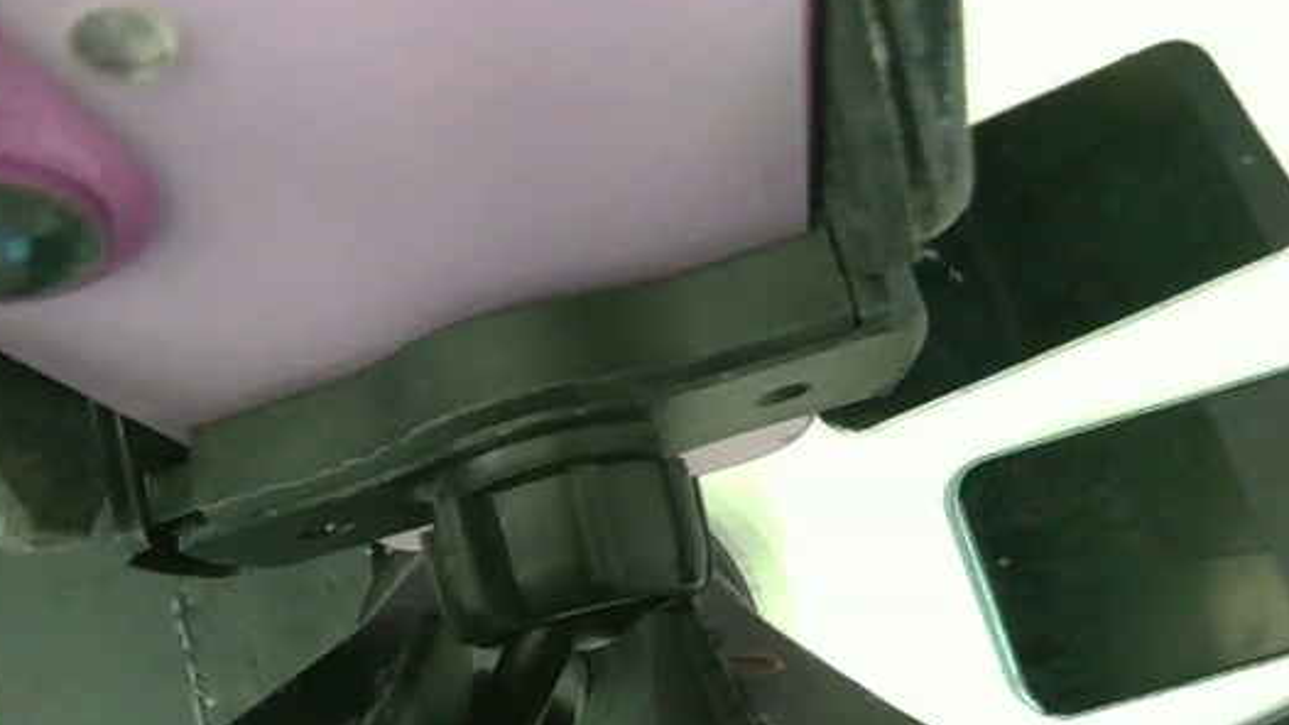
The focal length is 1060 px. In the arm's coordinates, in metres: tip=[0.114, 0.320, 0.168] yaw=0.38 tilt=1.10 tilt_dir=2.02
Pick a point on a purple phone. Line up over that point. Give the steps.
Purple phone: pixel (221, 101)
Spot straight below the gripper: (563, 554)
Offset right in the picture ~ -0.009 m
Offset up in the picture ~ 0.020 m
Picture right, in the arm's axes = (cos(yaw), sin(yaw)) = (cos(0.38), sin(0.38)) = (0.929, 0.371)
Picture up, in the arm's axes = (-sin(yaw), cos(yaw)) = (-0.371, 0.929)
Move = offset right * picture right + offset up * picture up = -0.009 * (0.929, 0.371) + 0.020 * (-0.371, 0.929) = (-0.016, 0.015) m
Target = tip + move = (0.114, 0.320) + (-0.016, 0.015) = (0.098, 0.335) m
Distance to move = sqrt((-0.016)**2 + 0.015**2) = 0.022 m
Already lined up (within 0.02 m)? 0.022 >= 0.02, so no
